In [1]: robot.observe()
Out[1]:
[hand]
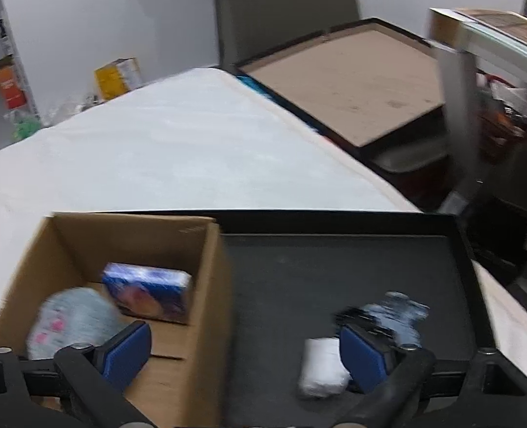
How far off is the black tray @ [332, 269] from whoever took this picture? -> About 33.3 cm.
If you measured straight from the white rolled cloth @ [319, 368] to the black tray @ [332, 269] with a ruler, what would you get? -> About 11.4 cm.
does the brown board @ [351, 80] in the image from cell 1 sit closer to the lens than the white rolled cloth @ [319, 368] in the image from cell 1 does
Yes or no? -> No.
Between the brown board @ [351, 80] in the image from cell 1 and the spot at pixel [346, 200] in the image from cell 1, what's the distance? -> About 32.4 cm.
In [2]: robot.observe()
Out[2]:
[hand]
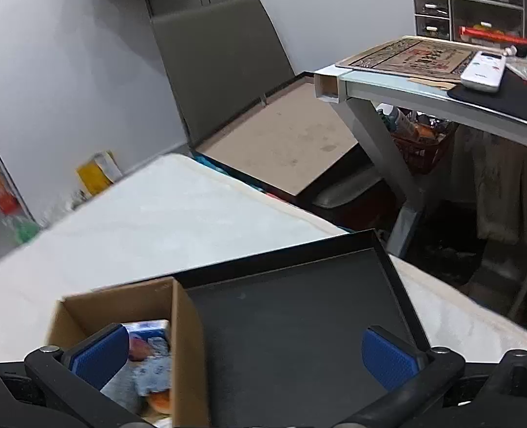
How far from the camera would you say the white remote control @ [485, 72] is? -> About 31.7 cm.
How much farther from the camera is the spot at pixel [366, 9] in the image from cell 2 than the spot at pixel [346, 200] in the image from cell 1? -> 34.3 cm.
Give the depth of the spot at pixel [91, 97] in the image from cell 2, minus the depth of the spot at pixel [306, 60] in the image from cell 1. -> 74.3 cm.
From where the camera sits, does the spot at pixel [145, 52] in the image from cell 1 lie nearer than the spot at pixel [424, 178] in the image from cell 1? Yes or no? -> No.
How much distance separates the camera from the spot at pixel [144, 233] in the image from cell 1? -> About 26.5 cm.
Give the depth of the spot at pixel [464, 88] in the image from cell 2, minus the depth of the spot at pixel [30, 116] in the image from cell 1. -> -86.8 cm.
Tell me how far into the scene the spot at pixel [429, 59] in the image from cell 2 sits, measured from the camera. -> About 42.8 cm.
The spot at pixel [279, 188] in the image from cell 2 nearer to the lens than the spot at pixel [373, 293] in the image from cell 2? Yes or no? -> No.
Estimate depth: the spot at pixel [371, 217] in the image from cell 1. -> About 34.5 cm.
